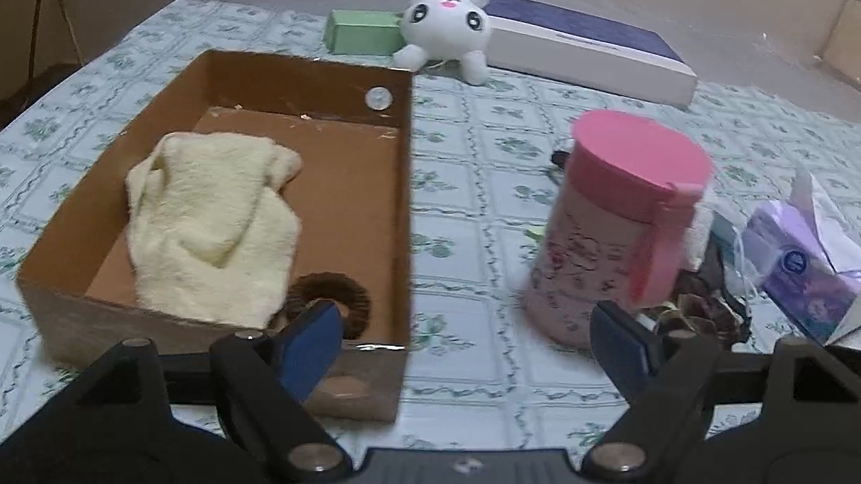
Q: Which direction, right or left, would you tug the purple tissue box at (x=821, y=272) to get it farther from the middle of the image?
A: Right
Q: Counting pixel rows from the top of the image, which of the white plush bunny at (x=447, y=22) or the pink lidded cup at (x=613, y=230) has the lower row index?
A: The white plush bunny
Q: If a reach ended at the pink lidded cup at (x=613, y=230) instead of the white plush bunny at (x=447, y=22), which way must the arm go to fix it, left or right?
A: Left
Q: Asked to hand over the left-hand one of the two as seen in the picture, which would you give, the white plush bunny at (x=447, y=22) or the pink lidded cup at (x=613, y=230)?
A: The white plush bunny
